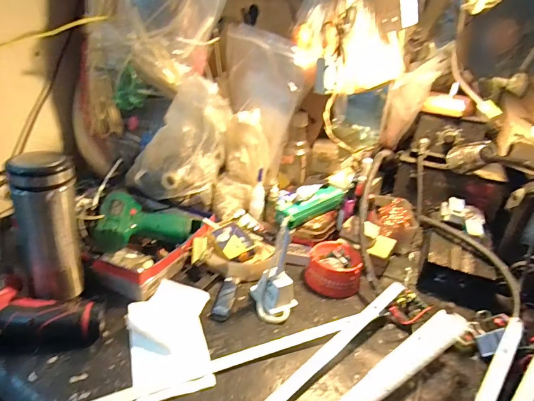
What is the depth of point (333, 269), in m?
0.568
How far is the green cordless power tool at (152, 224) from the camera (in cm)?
59.6
